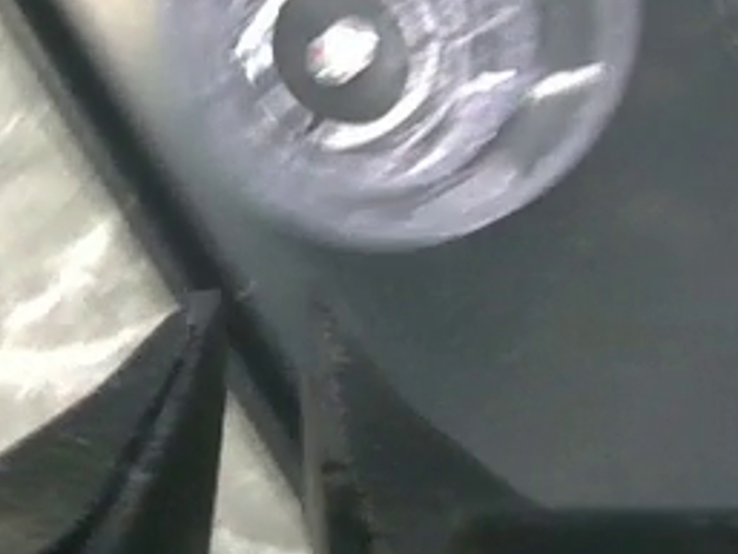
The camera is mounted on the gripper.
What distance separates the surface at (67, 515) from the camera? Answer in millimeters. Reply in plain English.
The surface at (67, 515) lies at roughly 78 mm from the camera.
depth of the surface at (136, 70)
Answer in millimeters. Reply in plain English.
The distance between the lens and the surface at (136, 70) is 275 mm.
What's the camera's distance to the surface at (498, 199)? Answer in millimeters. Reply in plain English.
From the lens, the surface at (498, 199) is about 288 mm away.
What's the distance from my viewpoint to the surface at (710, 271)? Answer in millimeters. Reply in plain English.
From the viewpoint of this photo, the surface at (710, 271) is 301 mm away.
